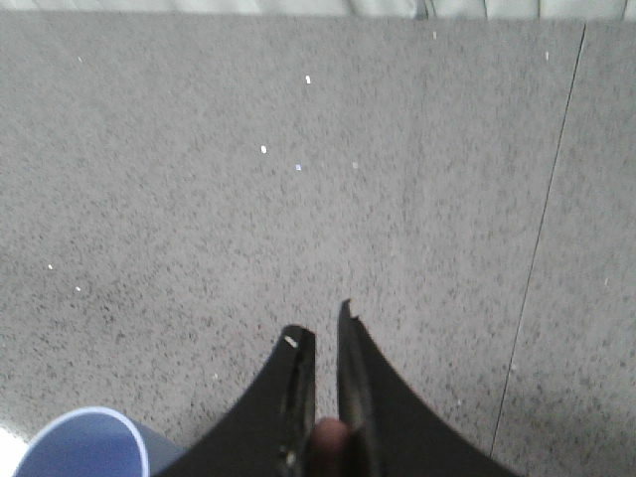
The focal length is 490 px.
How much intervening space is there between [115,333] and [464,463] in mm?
386

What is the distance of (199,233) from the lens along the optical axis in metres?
0.436

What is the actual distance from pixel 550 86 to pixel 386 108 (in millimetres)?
141

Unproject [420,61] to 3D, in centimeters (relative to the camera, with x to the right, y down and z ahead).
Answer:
(10.5, -16.4, 48.6)

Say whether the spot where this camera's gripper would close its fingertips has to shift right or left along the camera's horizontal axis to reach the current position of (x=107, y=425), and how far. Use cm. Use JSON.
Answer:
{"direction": "left", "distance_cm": 10.9}

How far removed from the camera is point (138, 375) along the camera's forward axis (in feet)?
1.224

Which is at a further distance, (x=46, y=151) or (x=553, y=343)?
(x=46, y=151)

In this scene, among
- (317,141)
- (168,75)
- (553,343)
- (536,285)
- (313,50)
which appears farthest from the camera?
(168,75)

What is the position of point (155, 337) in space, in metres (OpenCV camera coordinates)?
(-0.125, 0.087, 0.387)

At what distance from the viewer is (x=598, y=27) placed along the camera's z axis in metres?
0.446

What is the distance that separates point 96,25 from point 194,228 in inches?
16.98

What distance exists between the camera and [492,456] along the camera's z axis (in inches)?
11.17

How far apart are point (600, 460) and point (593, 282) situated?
11.0 cm

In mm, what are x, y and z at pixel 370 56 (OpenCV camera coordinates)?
(57, -177, 509)

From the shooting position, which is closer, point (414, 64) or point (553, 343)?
point (553, 343)

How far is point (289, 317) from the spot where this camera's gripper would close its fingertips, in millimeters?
254

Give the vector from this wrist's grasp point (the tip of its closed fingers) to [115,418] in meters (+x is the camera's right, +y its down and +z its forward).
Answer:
(-0.101, 0.063, 0.127)

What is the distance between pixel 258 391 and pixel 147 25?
0.684 metres

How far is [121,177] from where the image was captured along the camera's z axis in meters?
0.504

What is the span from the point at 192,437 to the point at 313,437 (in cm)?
27.5

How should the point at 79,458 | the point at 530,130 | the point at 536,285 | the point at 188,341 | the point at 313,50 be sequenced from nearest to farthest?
1. the point at 79,458
2. the point at 536,285
3. the point at 188,341
4. the point at 530,130
5. the point at 313,50

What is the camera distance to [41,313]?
0.430 meters

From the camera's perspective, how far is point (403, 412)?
7.6cm

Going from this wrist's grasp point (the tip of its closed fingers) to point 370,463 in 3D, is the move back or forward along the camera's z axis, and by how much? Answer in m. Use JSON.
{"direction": "back", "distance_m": 0.051}

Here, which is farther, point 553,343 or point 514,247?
point 514,247

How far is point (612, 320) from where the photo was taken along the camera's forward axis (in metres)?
0.308

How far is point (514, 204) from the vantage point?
372 mm
